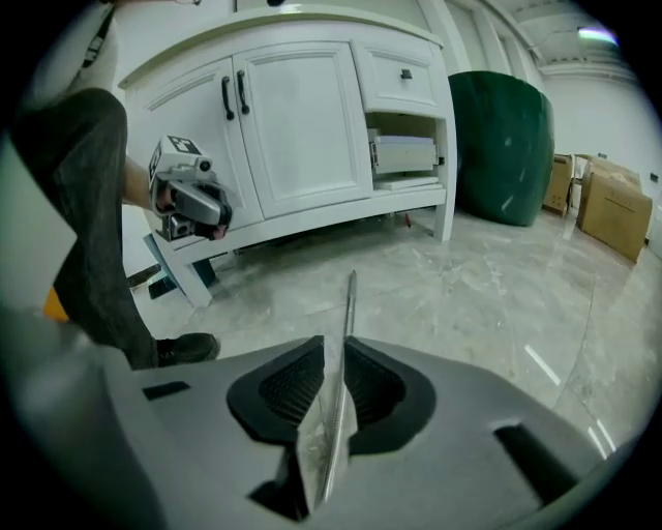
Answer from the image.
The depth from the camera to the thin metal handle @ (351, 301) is 355mm.
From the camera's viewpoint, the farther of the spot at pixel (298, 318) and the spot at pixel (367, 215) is the spot at pixel (367, 215).
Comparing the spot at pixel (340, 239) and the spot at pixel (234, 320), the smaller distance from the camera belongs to the spot at pixel (234, 320).
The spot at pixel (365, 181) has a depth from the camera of 381mm.
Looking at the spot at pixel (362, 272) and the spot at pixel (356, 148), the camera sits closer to the spot at pixel (356, 148).
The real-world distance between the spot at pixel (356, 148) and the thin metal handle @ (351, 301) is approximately 374mm.
